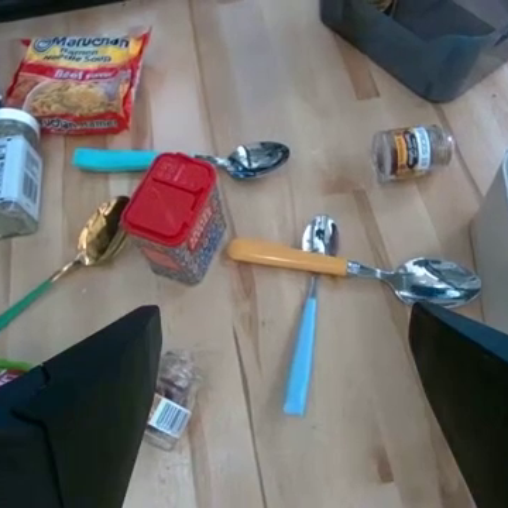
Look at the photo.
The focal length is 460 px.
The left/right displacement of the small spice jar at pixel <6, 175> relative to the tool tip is 21.2 cm left.
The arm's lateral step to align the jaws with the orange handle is 1.4 cm left.
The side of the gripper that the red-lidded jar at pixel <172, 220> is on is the left.
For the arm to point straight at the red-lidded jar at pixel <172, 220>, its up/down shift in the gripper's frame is 3.1 cm down.
